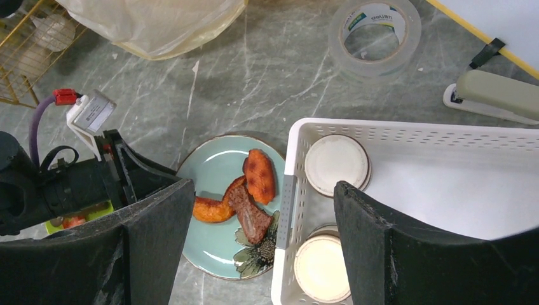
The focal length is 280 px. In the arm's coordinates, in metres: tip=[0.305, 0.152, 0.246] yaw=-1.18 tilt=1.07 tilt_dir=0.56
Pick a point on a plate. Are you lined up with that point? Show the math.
Plate: at (219, 252)
Where the gripper would land if it went straight down: (322, 194)
Gap right in the picture ≈ -0.145 m
Gap up in the picture ≈ -0.082 m
Picture right, in the arm's axes = (cos(yaw), sin(yaw)) = (cos(-1.18), sin(-1.18)) = (0.381, -0.925)
Picture up, in the arm's axes = (-sin(yaw), cos(yaw)) = (0.925, 0.381)
Move = gap right × picture right + gap up × picture up = -0.145 × (0.381, -0.925) + (-0.082) × (0.925, 0.381) = (-0.131, 0.103) m
Target = tip + move = (0.305, 0.152) + (-0.131, 0.103) = (0.174, 0.255) m
Distance to move = √((-0.131)² + 0.103²) = 0.167 m
Lined up (within 0.02 m)? 0.167 ≥ 0.02, so no
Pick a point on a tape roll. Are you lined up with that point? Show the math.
Tape roll: at (391, 13)
Where the gripper would land if it went straight down: (322, 194)
Gap right in the picture ≈ 0.097 m
Gap up in the picture ≈ 0.225 m
Picture right, in the arm's axes = (cos(yaw), sin(yaw)) = (cos(-1.18), sin(-1.18)) = (0.381, -0.925)
Picture up, in the arm's axes = (-sin(yaw), cos(yaw)) = (0.925, 0.381)
Move = gap right × picture right + gap up × picture up = 0.097 × (0.381, -0.925) + 0.225 × (0.925, 0.381) = (0.245, -0.004) m
Target = tip + move = (0.305, 0.152) + (0.245, -0.004) = (0.550, 0.148) m
Distance to move = √(0.245² + (-0.004)²) = 0.245 m
Lined up (within 0.02 m)? 0.245 ≥ 0.02, so no
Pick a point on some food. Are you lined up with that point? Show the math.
Food: at (257, 164)
Where the gripper would land if it went straight down: (322, 194)
Gap right in the picture ≈ -0.084 m
Gap up in the picture ≈ 0.039 m
Picture right, in the arm's axes = (cos(yaw), sin(yaw)) = (cos(-1.18), sin(-1.18)) = (0.381, -0.925)
Picture up, in the arm's axes = (-sin(yaw), cos(yaw)) = (0.925, 0.381)
Move = gap right × picture right + gap up × picture up = -0.084 × (0.381, -0.925) + 0.039 × (0.925, 0.381) = (0.004, 0.093) m
Target = tip + move = (0.305, 0.152) + (0.004, 0.093) = (0.309, 0.245) m
Distance to move = √(0.004² + 0.093²) = 0.093 m
Lined up (within 0.02 m)? 0.093 ≥ 0.02, so no
